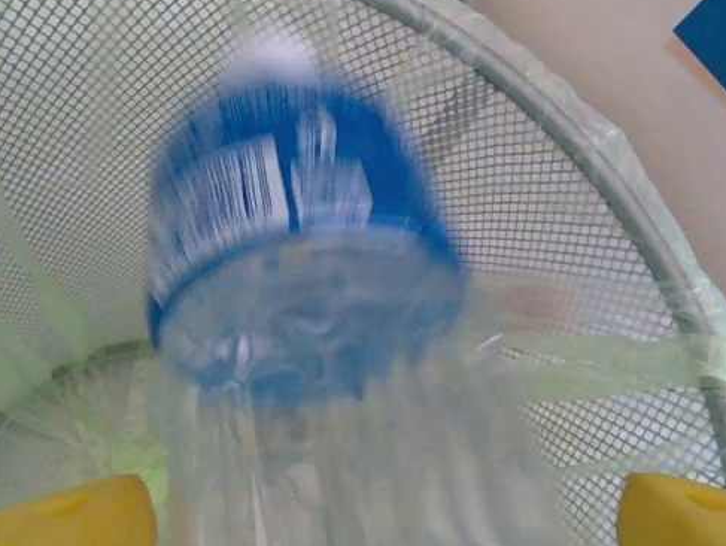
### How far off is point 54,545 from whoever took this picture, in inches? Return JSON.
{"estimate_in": 2.7}

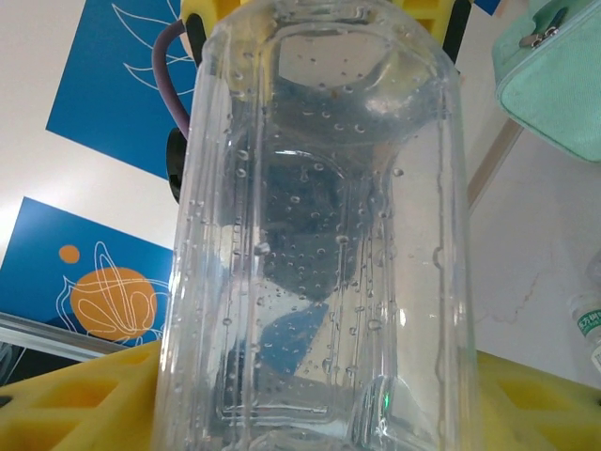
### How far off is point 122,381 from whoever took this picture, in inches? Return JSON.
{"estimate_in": 2.7}

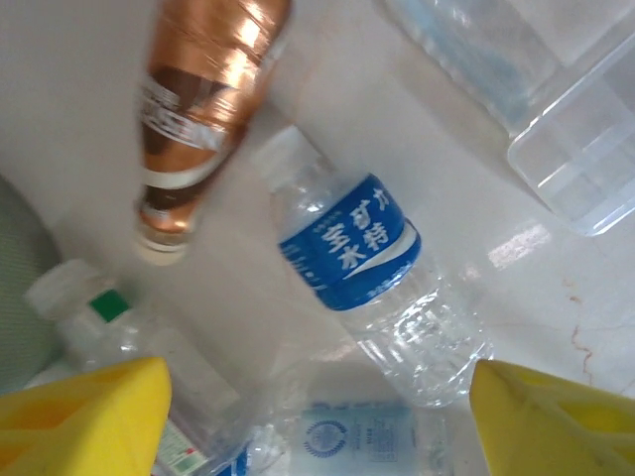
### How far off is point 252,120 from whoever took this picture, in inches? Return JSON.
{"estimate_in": 8.9}

